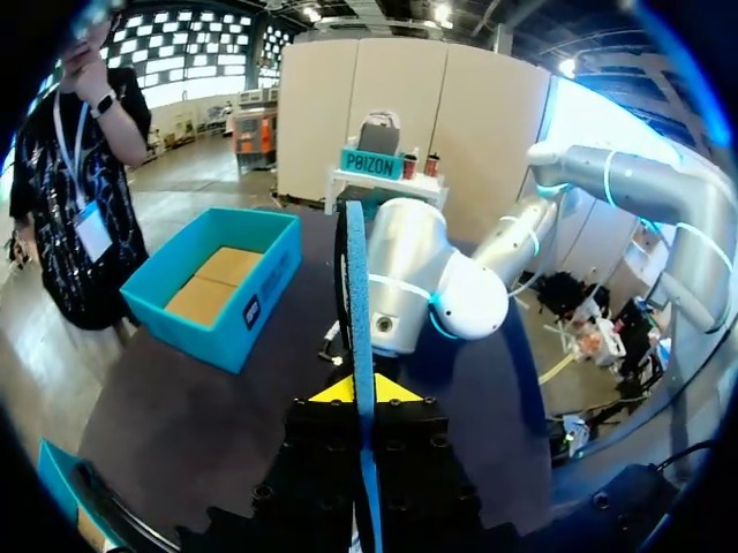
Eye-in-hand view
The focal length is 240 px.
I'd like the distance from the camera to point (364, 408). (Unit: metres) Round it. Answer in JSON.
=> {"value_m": 0.09}
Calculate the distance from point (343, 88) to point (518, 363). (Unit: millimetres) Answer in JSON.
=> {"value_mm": 2243}
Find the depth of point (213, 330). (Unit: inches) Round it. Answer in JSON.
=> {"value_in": 12}
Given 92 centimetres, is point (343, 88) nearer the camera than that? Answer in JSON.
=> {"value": false}
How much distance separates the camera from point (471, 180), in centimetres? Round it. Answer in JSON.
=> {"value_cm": 171}
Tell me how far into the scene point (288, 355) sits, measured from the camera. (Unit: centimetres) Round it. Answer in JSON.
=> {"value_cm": 44}
